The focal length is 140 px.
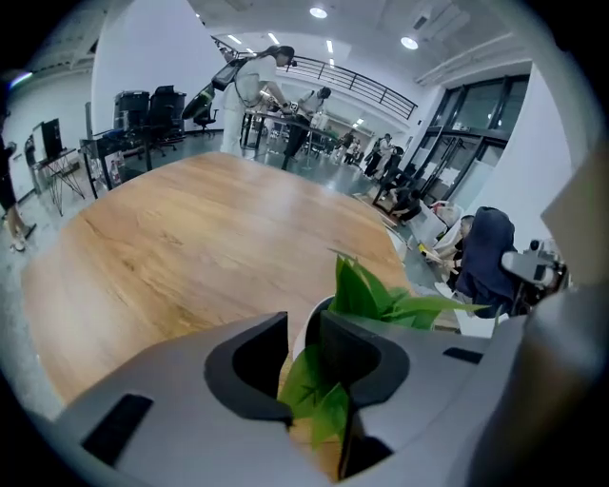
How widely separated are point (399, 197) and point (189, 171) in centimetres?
268.2

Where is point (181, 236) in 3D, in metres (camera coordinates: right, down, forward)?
(-0.258, -0.013, 0.247)

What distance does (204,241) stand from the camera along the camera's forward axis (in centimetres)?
26.0

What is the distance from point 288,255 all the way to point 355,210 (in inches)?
17.80

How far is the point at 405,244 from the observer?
164.3 cm

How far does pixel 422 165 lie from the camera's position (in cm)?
332.5

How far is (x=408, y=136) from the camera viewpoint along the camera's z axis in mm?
3820

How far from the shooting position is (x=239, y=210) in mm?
367

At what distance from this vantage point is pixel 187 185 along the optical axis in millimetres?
376

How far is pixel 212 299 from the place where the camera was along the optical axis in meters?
0.19

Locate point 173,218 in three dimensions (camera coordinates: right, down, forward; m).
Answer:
(-0.311, -0.058, 0.270)

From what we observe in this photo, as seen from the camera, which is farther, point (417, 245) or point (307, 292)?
point (417, 245)

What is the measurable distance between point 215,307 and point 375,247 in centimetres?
46.9

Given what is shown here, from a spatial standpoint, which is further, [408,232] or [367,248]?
[408,232]

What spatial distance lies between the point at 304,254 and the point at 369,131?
645.4 cm

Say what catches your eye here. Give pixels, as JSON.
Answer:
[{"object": "flower pot", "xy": [303, 331]}]

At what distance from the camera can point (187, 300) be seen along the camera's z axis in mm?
175

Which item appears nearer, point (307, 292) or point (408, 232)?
point (307, 292)
